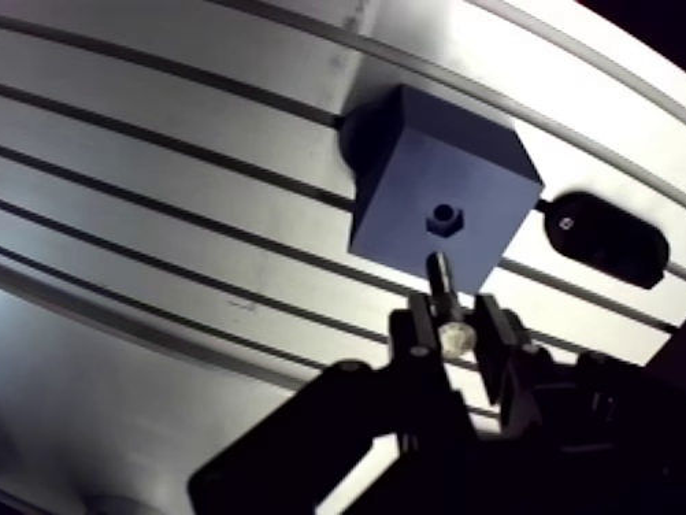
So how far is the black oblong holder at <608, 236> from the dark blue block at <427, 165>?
5.6 in.
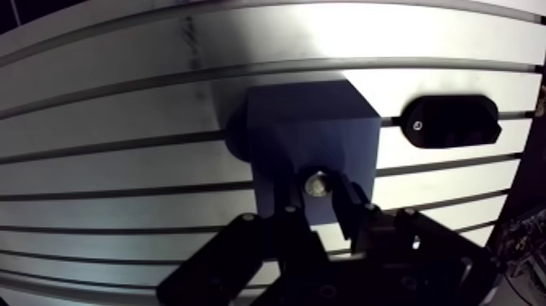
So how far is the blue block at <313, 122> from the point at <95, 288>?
14.9 in.
